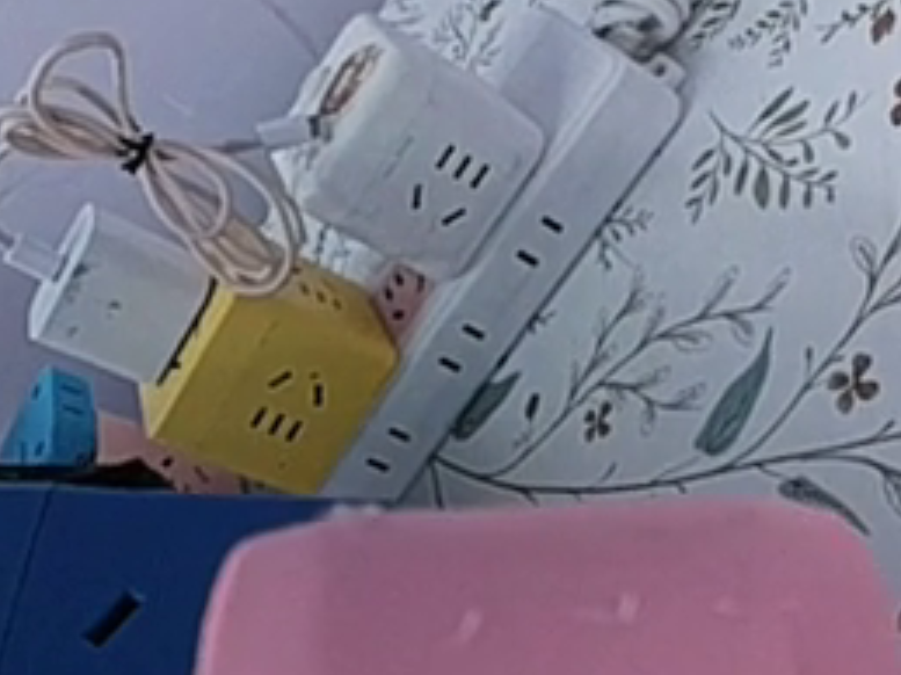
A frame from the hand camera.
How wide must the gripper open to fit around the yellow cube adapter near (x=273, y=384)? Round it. 0.06m
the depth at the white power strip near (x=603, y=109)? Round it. 0.34m
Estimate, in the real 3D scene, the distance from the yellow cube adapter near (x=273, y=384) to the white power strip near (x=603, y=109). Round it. 0.13m
